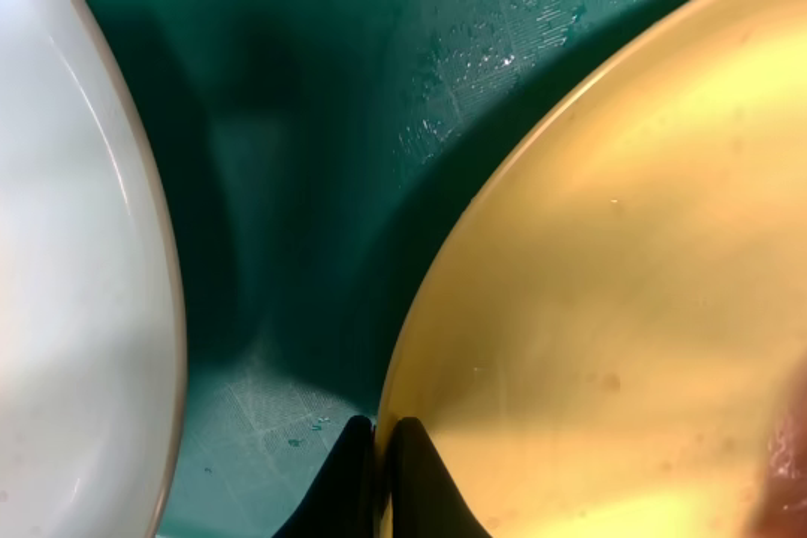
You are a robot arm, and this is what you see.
In the image, to point at the white plate at column 24, row 299, up or down for the end effector?
Answer: Up.
Is the gripper to the left of the white plate at column 24, row 299 in the image? Answer yes or no.
Answer: No.
